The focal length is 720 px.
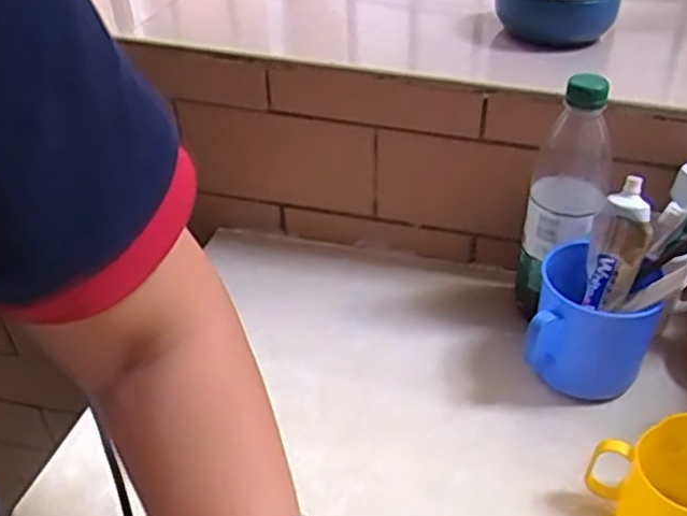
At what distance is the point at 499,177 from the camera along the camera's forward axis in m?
0.635

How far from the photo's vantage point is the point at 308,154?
0.698 meters

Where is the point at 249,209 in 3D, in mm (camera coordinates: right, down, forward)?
(-92, -48, 734)

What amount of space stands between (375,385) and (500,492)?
0.459 ft

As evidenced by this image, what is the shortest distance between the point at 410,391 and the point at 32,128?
0.396 meters

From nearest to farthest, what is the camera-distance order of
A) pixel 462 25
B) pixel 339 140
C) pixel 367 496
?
pixel 367 496
pixel 339 140
pixel 462 25

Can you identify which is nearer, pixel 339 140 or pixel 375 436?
pixel 375 436

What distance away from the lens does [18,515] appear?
0.501 m

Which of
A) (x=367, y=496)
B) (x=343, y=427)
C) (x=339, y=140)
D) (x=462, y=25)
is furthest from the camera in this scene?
(x=462, y=25)

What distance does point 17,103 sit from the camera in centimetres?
23.7

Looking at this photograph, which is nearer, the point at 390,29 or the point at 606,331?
the point at 606,331

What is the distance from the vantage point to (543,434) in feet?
1.738

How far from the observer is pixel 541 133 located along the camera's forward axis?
1.913 feet

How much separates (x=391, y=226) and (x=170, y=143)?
0.417m

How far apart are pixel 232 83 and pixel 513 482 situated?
0.420 m

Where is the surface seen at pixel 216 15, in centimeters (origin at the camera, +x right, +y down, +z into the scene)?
(-19.5, -37.8, 117.1)

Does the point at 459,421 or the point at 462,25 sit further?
the point at 462,25

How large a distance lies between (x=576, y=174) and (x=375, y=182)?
0.198 metres

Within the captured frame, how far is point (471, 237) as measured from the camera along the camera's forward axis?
2.233 ft

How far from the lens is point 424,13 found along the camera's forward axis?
1057 millimetres

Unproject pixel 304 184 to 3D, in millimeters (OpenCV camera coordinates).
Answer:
(-37, -72, 714)

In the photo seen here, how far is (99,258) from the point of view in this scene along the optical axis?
0.287 meters

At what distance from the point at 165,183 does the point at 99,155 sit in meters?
0.032
